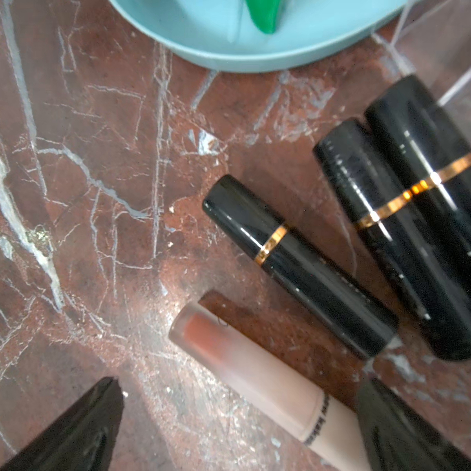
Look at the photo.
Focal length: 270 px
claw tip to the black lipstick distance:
4.6cm
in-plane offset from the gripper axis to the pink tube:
right by 0.7cm; up by 0.0cm
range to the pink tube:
9.9cm
